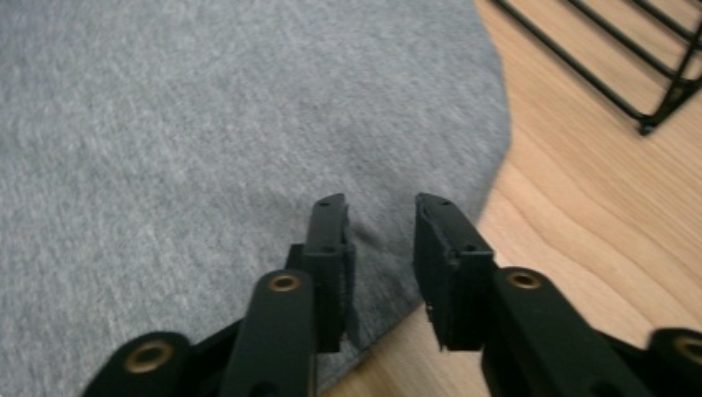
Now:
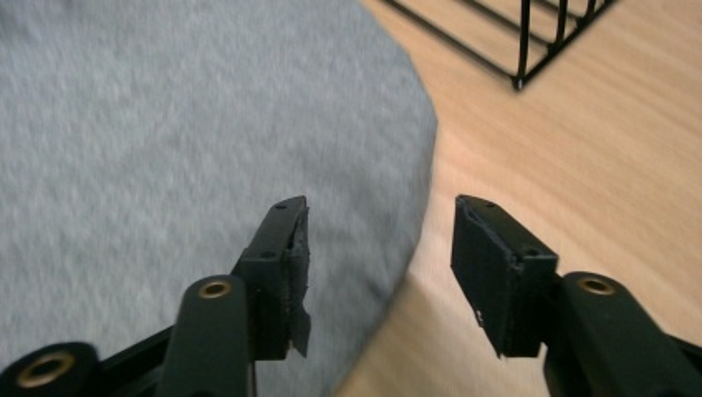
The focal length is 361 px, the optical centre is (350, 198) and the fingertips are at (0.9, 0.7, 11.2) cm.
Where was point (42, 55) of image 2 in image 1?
out of view
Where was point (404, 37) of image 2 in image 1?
[508, 42]
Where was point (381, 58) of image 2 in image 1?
[470, 55]
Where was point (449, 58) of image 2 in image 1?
[566, 82]
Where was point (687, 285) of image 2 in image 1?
out of view
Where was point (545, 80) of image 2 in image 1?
[676, 127]
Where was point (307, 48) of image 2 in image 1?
[392, 20]
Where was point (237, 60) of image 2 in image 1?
[314, 12]
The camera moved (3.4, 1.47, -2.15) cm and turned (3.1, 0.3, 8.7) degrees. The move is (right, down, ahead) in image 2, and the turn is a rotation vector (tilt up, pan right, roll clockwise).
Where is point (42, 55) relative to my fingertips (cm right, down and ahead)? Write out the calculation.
Match in image 1: out of view, so can't triangulate
Depth ≈ 16.5 cm
Right of the camera = (x − centre x) × depth ÷ focal length = (42 − 350) × 16.5 ÷ 361 = -14.1 cm
Down from the camera = (y − centre y) × depth ÷ focal length = (55 − 198) × 16.5 ÷ 361 = -6.5 cm
From the fingertips = (right, down, depth) − fingertips = (-14.1, -6.5, 16.5) − (0.9, 0.7, 11.2) = (-15.0, -7.2, 5.3) cm
Would closing now pinch that exact spot? no
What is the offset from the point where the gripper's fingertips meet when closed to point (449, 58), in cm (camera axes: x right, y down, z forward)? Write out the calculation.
Match in image 1: (566, 82)
Lens distortion: small
Without the rotation = (566, 82) rotated by (-3.1, -0.3, -8.7) degrees = (541, 73)
Disparity in x = 541 − 449 = 92 px
Pixels from centre = 541 − 350 = 191 px
Depth = (focal length × move right − pixels from centre × move ahead) ÷ disparity = (361 × 3.4 − 191 × (-2.15)) ÷ 92 = (1227.4 − (-410.65)) ÷ 92 = 1638.05 ÷ 92 = 17.8 cm
Right of the camera = (x − centre x) × depth ÷ focal length = (449 − 350) × 17.8 ÷ 361 = 4.9 cm
Down from the camera = (y − centre y) × depth ÷ focal length = (58 − 198) × 17.8 ÷ 361 = -6.9 cm
From the fingertips = (right, down, depth) − fingertips = (4.9, -6.9, 17.8) − (0.9, 0.7, 11.2) = (4.0, -7.6, 6.6) cm
Would closing now pinch that exact spot? no
